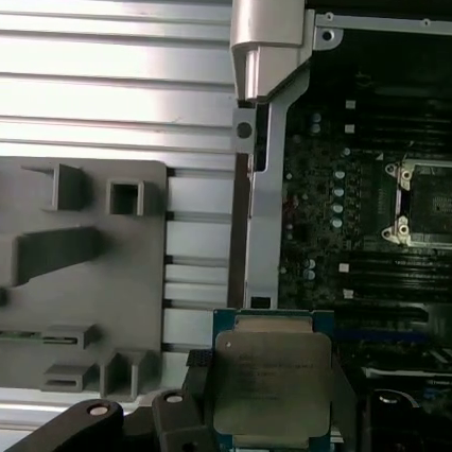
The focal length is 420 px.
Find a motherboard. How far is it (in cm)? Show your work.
Pixel: (434, 213)
Edges: (432, 403), (443, 100)
Size in the image = √((443 - 432)² + (403 - 100)²) = 303 px
Actual size ≈ 25.8 cm
Depth = focal length × actual size / size in the image = 420 × 25.8 / 303 = 35.8 cm
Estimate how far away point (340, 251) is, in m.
0.360
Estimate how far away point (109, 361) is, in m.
0.346
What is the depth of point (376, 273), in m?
0.360
